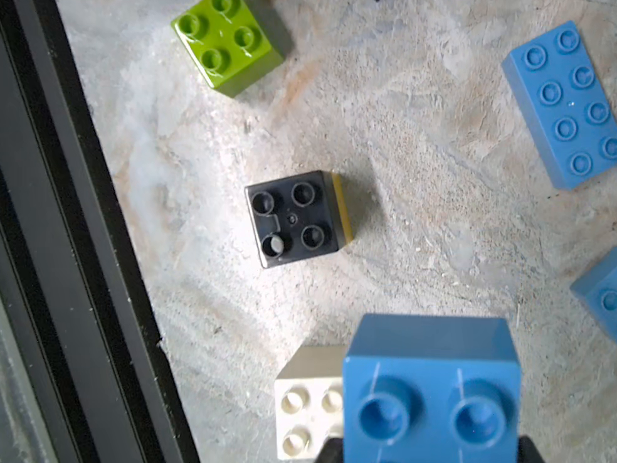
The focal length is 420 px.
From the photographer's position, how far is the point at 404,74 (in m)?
0.19

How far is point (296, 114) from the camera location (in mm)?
208

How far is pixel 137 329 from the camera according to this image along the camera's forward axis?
238 mm

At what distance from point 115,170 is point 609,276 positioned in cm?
23.7

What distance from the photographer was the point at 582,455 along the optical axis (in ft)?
0.64

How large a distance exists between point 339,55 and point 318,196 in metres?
0.07

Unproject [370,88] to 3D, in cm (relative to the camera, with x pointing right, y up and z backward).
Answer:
(3.1, 6.4, -19.9)

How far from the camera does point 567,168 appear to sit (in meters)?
0.17

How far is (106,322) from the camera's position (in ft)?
0.80

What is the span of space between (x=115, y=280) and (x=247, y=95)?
0.348ft

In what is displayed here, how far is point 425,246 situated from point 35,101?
195mm

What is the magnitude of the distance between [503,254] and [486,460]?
133mm

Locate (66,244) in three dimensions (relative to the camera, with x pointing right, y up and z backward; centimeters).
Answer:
(-10.9, -0.5, -24.1)

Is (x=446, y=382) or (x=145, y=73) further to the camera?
(x=145, y=73)

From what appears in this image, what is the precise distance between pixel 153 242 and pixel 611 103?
0.23m

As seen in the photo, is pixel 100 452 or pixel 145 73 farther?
pixel 100 452

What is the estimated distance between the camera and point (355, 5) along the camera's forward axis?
0.643 ft

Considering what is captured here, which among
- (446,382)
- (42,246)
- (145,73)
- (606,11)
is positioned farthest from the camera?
(42,246)

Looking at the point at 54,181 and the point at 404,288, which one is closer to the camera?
the point at 404,288

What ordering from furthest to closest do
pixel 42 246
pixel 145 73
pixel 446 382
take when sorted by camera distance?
pixel 42 246, pixel 145 73, pixel 446 382

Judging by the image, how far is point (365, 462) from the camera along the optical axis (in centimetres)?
8.4

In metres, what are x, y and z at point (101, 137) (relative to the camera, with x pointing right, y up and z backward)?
(-0.092, 0.042, -0.231)

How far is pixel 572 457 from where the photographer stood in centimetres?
19.6
